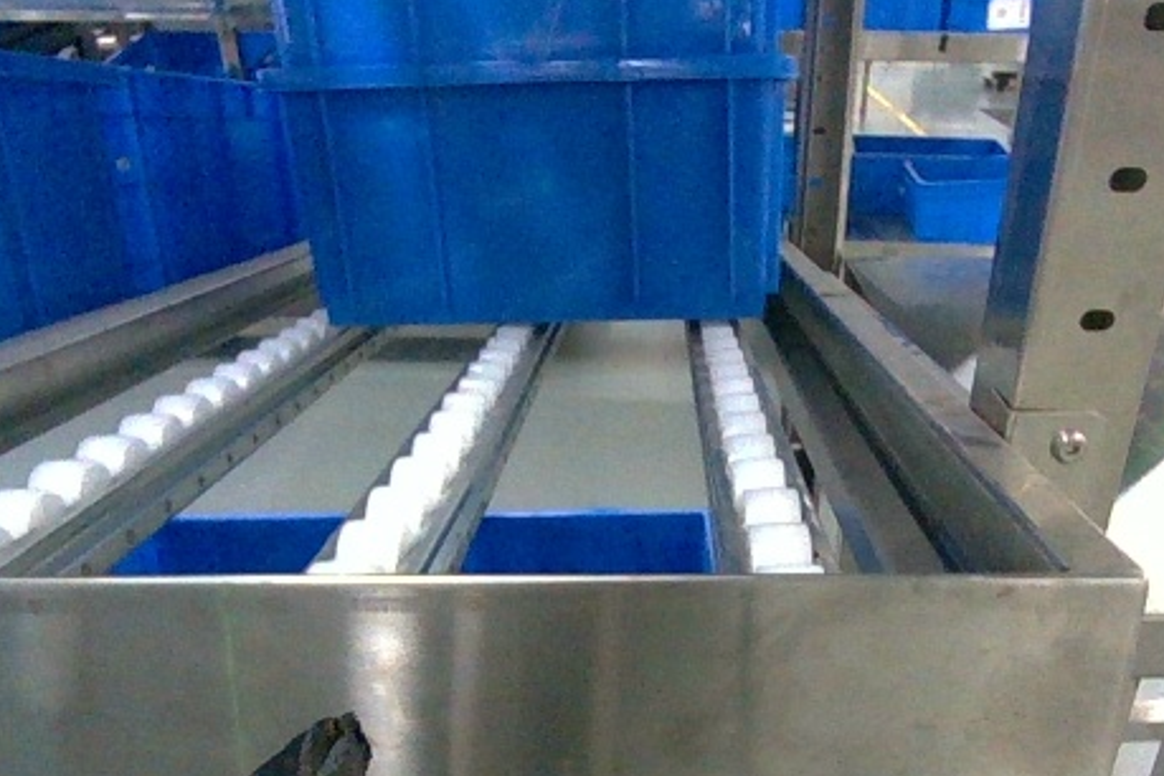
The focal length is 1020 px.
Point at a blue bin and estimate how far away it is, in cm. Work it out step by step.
Position in the image: (478, 191)
Edge pixels: (303, 199), (777, 185)
Size in pixels = sqrt((777 - 303)**2 + (199 - 185)**2) = 474 px
Real size ~ 31.9 cm
Distance from the camera = focal length * real size / size in pixels = 1020 * 31.9 / 474 = 68.6 cm
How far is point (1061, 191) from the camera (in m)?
0.333
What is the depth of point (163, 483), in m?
0.480
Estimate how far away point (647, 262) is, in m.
0.697
